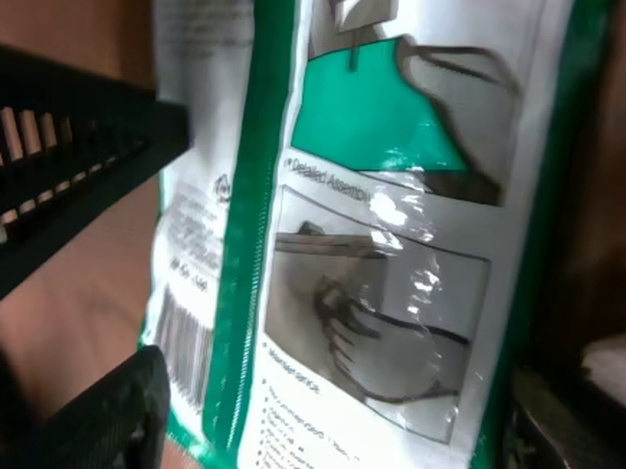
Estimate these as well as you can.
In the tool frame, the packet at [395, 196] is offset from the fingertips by 16 mm right, 33 mm up and 18 mm forward.
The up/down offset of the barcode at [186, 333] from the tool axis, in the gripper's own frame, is 31 mm down.
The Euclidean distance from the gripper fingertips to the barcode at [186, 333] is 75 mm.
